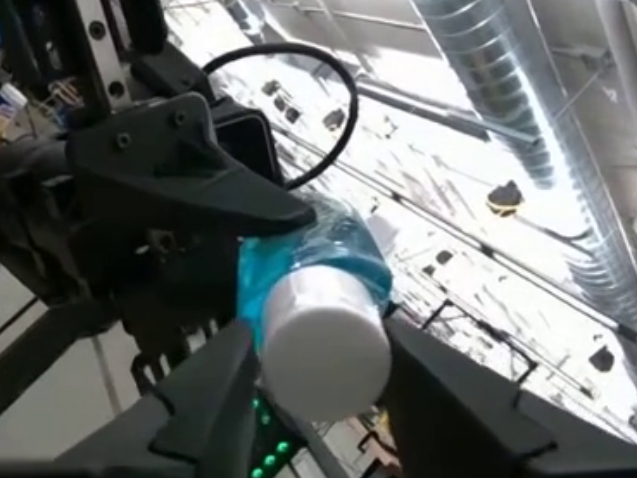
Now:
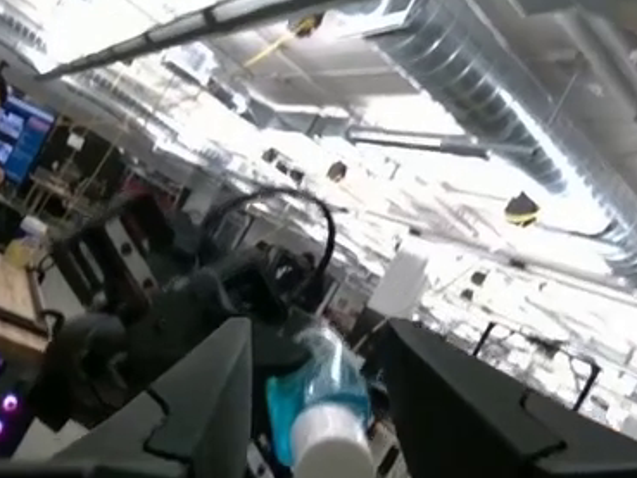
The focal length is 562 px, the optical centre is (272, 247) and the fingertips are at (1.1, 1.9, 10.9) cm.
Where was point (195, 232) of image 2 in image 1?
[189, 70]
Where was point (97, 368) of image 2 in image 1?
[30, 193]
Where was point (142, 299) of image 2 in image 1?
[104, 105]
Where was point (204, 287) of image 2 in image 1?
[189, 112]
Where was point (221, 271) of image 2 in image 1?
[212, 110]
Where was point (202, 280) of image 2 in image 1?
[189, 102]
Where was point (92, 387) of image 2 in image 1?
[21, 219]
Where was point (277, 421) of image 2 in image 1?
[247, 286]
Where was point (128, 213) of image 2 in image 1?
out of view
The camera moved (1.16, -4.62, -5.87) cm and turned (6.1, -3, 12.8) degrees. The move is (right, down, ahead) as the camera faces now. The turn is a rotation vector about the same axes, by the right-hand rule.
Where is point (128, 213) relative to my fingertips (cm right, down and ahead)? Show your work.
In image 1: out of view, so can't triangulate
Depth ≈ 26.5 cm
Right of the camera = (x - centre x) × depth / focal length = (128 - 272) × 26.5 / 562 = -6.8 cm
Down from the camera = (y - centre y) × depth / focal length = (213 - 247) × 26.5 / 562 = -1.6 cm
From the fingertips = (right, down, depth) - fingertips = (-6.8, -1.6, 26.5) - (1.1, 1.9, 10.9) = (-7.9, -3.5, 15.6) cm
Between the fingers? no
